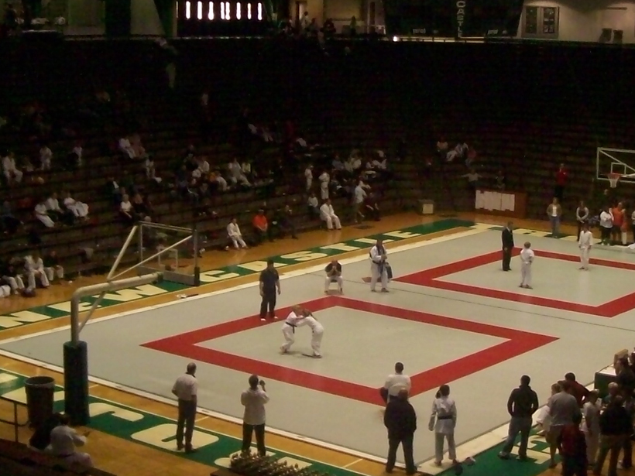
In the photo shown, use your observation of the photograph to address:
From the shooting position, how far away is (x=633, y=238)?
3228 centimetres

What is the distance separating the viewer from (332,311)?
2399cm

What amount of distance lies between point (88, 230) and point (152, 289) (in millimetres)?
3209

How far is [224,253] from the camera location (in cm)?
3000

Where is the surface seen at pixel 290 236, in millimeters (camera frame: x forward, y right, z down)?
(32383, -733, -46)

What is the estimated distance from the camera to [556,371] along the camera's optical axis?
20014mm

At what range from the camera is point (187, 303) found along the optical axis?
24.7 m

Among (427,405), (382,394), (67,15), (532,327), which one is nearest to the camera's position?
(382,394)

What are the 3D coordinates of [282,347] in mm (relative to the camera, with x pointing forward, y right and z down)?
(21055, -625, 1960)

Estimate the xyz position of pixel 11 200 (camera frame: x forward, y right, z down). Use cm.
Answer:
(2775, -718, -90)

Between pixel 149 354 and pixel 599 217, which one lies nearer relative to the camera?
pixel 149 354

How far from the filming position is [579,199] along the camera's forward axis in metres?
35.3

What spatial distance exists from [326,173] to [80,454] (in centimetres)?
2096

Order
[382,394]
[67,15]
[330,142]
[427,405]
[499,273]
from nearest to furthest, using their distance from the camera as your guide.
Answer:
1. [382,394]
2. [427,405]
3. [499,273]
4. [330,142]
5. [67,15]

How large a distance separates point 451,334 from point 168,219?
10304mm

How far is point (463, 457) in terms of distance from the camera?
15.9m

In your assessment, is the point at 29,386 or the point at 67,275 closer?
the point at 29,386

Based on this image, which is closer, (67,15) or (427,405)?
(427,405)

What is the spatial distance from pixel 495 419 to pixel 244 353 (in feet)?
16.9

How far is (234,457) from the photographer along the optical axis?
13.8m

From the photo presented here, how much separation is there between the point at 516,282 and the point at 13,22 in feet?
67.8

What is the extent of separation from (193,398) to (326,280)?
1013cm

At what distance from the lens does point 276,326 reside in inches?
895
